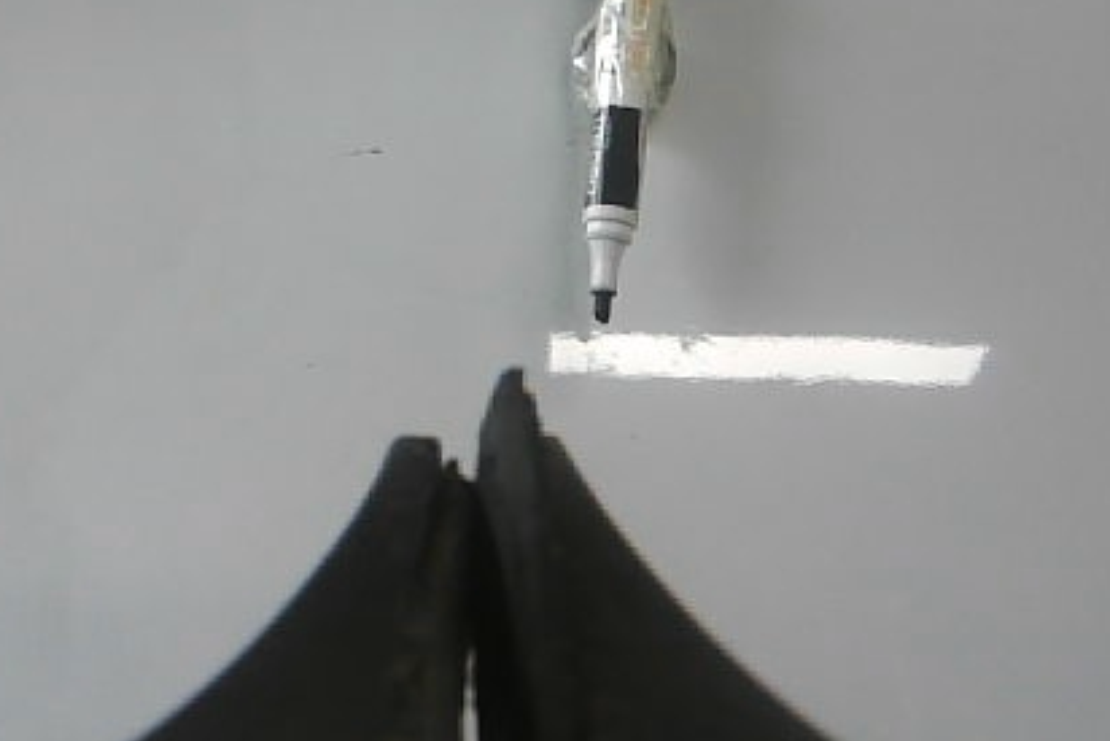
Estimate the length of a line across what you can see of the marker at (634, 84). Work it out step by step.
Real size ≈ 2.7 cm
Edge pixels: (577, 83), (671, 85)
Size in pixels = sqrt((671 - 577)^2 + (85 - 83)^2) = 94 px
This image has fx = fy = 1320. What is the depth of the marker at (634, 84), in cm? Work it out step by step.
Distance from the camera = focal length * real size / size in pixels = 1320 * 2.7 / 94 = 37.9 cm
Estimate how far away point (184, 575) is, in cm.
35.6
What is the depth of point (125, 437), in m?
0.36
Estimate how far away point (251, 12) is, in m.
0.39
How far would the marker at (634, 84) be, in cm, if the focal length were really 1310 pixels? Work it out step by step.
Distance from the camera = focal length * real size / size in pixels = 1310 * 2.7 / 94 = 37.6 cm
